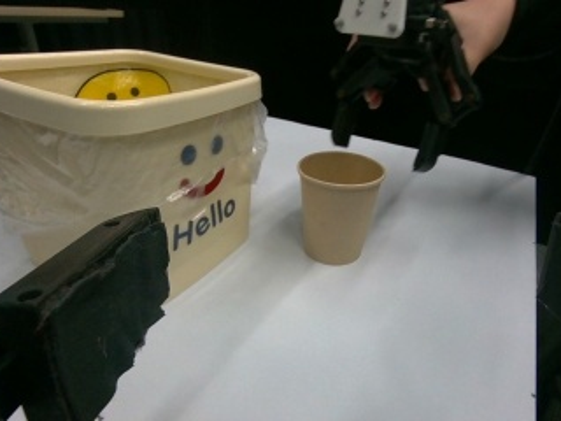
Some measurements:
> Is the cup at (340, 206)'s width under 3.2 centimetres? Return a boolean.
false
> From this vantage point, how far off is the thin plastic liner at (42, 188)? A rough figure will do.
23 centimetres
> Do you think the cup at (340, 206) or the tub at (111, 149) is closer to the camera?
the tub
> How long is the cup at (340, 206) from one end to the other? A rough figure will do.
10 centimetres
